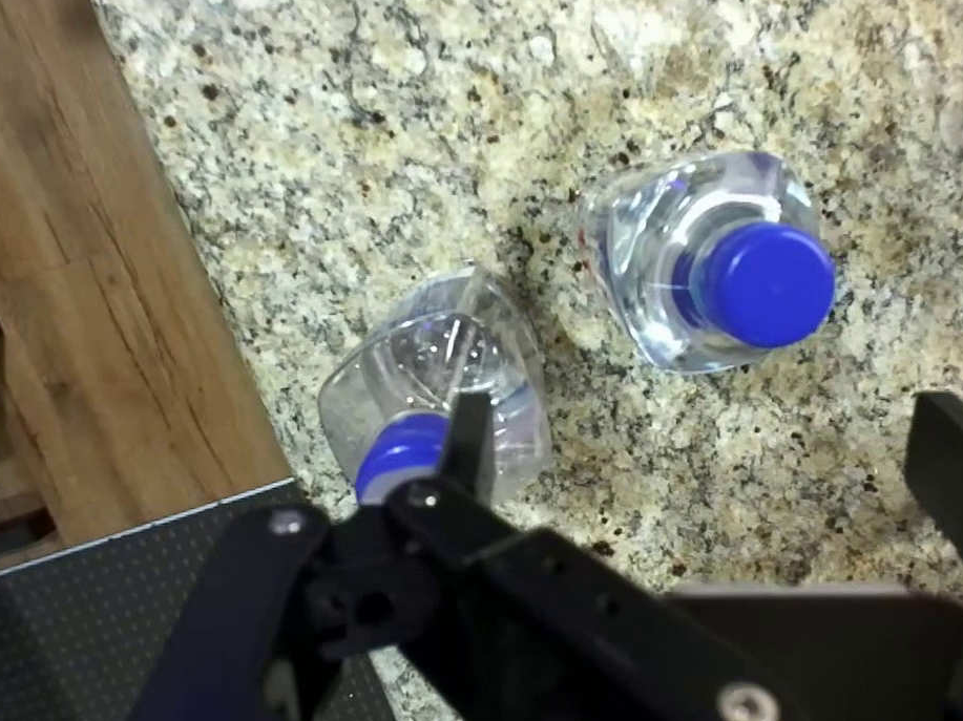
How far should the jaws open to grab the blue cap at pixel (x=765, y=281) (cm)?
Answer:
3.2
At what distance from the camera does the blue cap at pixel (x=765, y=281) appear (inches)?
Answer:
7.3
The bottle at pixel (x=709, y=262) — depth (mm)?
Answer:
194
